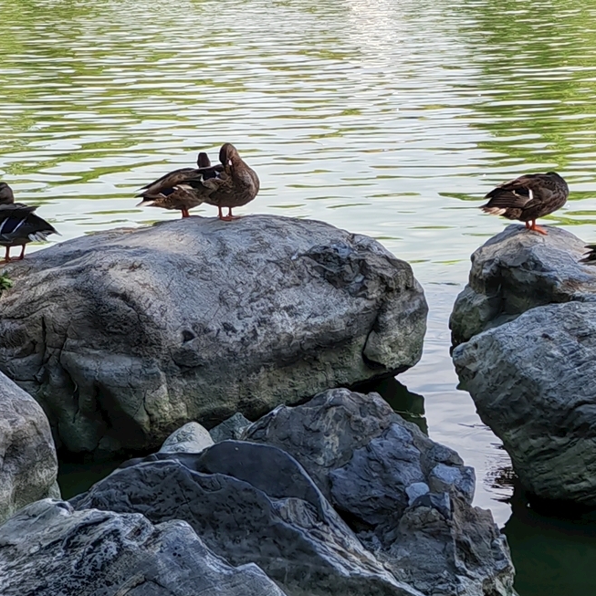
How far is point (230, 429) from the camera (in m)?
8.977
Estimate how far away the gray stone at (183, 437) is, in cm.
811.7
